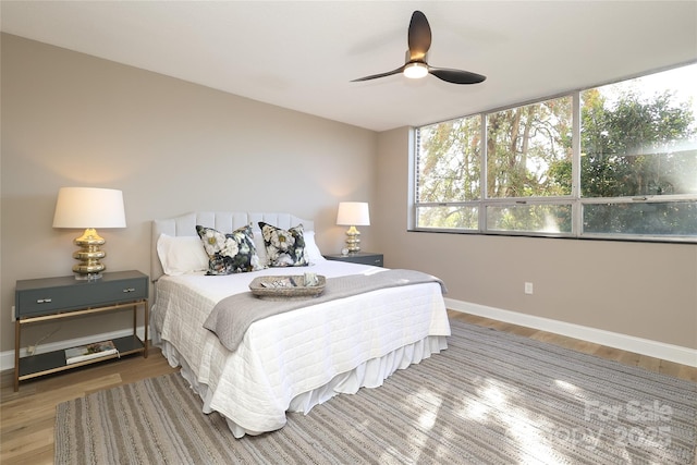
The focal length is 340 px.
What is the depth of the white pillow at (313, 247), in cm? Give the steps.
Edge pixels: (305, 231), (318, 263)
Actual span ≈ 39.1 cm
Apparent span = √((318 - 305)² + (263 - 231)²) = 35 px
Depth = focal length × actual span / apparent span = 340 × 39.1 / 35 = 379.8 cm
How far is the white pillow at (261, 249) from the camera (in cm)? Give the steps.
Edge pixels: (256, 230), (264, 268)
Actual span ≈ 37.8 cm
Apparent span = √((264 - 256)² + (268 - 230)²) = 39 px
Depth = focal length × actual span / apparent span = 340 × 37.8 / 39 = 329.5 cm
